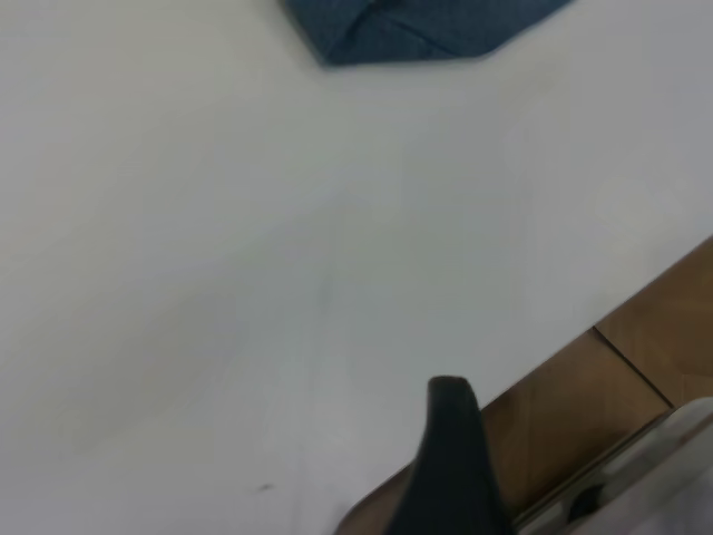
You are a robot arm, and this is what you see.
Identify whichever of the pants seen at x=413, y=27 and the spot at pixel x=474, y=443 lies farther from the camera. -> pants seen at x=413, y=27
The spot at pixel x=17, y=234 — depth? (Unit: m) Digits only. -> 0.411
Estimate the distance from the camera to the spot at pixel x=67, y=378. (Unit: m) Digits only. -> 0.388
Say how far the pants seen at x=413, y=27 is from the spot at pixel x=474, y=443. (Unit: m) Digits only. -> 0.412
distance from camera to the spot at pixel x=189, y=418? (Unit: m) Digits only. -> 0.387
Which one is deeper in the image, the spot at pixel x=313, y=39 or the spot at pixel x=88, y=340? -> spot at pixel x=313, y=39
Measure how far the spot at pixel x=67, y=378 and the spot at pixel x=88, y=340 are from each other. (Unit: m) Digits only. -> 0.024
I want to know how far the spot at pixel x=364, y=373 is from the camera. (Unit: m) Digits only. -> 0.401
